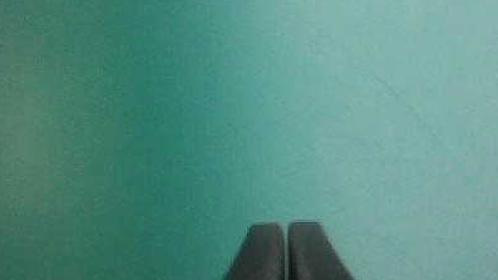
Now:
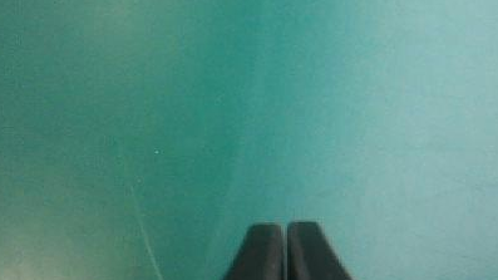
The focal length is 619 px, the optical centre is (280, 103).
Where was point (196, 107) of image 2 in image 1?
[27, 260]
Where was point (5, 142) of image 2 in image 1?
out of view
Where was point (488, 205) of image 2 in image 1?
hidden
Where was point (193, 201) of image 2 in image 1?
out of view
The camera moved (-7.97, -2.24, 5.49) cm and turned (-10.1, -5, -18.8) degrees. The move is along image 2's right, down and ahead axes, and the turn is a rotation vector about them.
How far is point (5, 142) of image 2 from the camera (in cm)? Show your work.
In image 1: out of view, so can't triangulate
Estimated depth ≈ 31.2 cm
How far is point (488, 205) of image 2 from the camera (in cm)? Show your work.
In image 1: hidden, so can't triangulate
Estimated depth ≈ 31.0 cm
